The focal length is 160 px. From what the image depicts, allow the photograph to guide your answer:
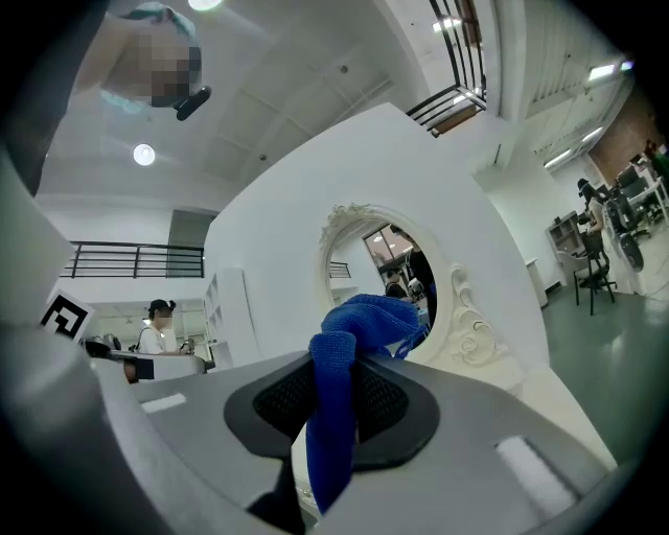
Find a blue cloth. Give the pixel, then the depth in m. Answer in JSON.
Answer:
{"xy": [350, 345], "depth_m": 0.089}

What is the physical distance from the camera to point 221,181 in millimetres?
3813

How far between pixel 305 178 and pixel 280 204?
273 millimetres

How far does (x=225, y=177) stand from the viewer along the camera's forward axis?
3.787 meters

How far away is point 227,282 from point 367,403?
1.541 metres

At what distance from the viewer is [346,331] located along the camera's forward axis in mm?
97

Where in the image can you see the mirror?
(392, 277)

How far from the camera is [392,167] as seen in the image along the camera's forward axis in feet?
1.830

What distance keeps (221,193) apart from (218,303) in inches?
166.76

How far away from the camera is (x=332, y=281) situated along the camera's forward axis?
79.9 cm

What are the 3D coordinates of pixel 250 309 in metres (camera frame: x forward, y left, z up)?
(1.296, 0.750, -0.343)

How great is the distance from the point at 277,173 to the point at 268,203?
9.78 inches

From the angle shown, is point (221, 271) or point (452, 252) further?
point (221, 271)

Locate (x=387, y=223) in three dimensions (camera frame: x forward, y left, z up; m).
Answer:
(0.597, -0.210, 0.192)

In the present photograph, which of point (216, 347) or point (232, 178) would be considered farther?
point (232, 178)

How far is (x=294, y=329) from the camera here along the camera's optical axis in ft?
2.959

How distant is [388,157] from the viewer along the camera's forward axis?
568 mm

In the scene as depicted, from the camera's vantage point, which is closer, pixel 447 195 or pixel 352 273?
pixel 447 195

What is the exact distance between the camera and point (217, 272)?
1235 mm
